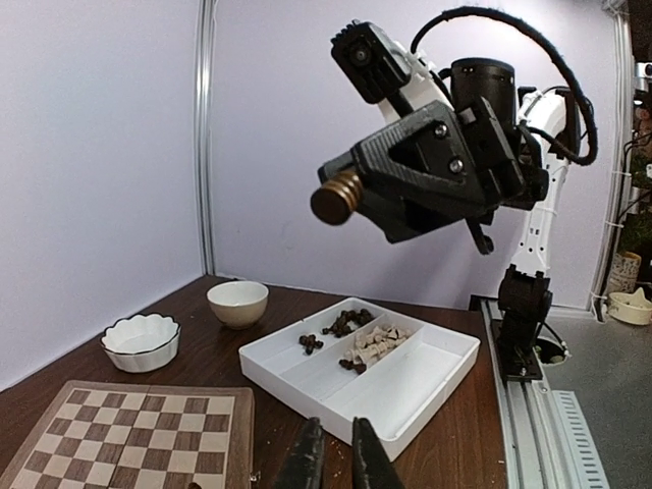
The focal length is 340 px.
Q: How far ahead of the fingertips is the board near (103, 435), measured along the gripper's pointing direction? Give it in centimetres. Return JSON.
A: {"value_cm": 11.8}
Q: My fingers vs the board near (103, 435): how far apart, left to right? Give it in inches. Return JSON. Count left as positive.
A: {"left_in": 10.6}
